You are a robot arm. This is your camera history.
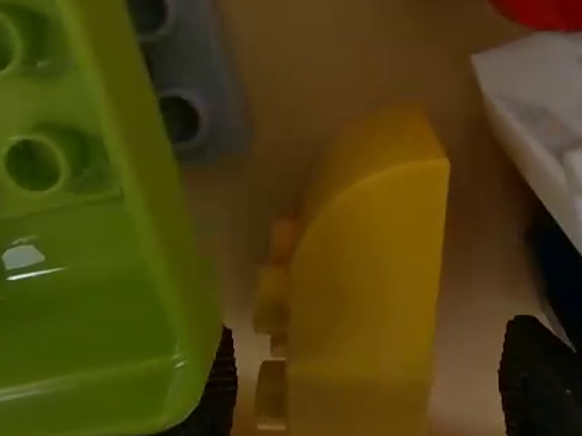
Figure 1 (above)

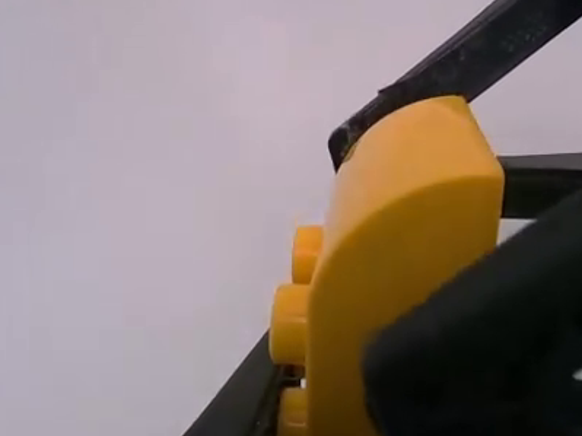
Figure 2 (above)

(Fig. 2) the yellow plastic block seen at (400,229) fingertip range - 43 millimeters
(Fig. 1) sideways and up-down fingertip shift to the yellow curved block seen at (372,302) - Right 0 millimeters / up 19 millimeters
